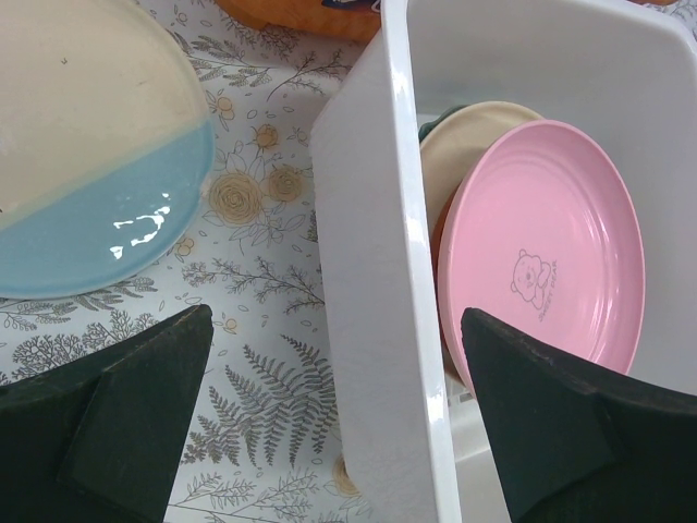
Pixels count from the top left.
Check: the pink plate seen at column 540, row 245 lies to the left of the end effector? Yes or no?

no

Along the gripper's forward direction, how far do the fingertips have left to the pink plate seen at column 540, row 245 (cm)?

11.4

